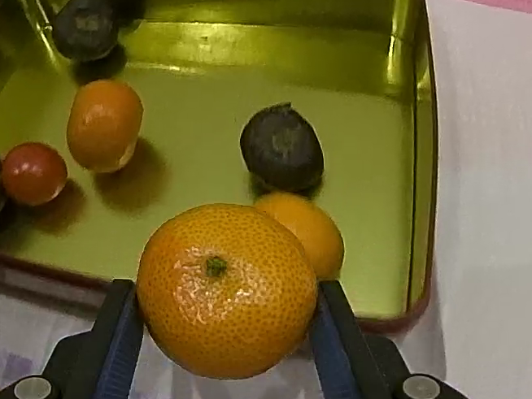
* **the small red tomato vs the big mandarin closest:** the big mandarin
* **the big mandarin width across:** 0.039 meters
